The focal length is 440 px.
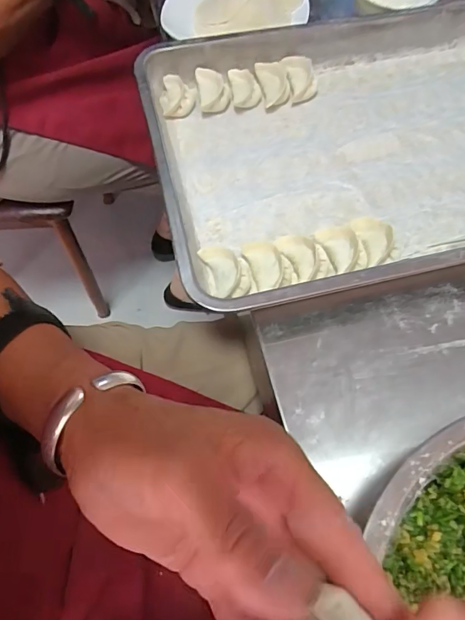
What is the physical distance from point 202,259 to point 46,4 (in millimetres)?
397

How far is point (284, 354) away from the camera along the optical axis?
38.7 cm

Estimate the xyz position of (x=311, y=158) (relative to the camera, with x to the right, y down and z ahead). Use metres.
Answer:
(0.086, -0.166, 0.488)

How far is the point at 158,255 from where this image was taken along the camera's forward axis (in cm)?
109.8

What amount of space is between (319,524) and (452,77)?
60.9 cm

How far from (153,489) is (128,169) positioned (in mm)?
584

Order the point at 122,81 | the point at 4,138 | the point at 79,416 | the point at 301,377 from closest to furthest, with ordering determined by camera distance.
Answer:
the point at 79,416 → the point at 301,377 → the point at 4,138 → the point at 122,81

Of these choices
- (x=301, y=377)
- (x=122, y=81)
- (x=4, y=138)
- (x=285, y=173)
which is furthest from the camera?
(x=122, y=81)

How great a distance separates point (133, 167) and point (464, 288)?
1.546ft

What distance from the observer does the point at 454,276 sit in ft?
1.428

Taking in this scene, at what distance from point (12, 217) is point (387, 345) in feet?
1.901

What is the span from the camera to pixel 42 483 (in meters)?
0.252

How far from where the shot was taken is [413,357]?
15.46 inches

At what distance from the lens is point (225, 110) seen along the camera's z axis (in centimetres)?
51.5

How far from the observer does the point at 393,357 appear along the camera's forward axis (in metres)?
0.390

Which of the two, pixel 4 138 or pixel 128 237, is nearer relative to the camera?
pixel 4 138

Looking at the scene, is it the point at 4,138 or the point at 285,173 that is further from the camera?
the point at 4,138

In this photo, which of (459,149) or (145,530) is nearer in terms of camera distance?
(145,530)

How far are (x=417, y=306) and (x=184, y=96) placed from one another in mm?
339

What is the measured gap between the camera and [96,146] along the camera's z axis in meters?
0.607

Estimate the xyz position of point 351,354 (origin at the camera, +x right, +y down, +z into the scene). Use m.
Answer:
(0.102, 0.038, 0.388)

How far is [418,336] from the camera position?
0.401 m

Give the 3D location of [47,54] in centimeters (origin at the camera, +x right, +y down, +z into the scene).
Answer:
(-24.3, -33.7, 56.3)
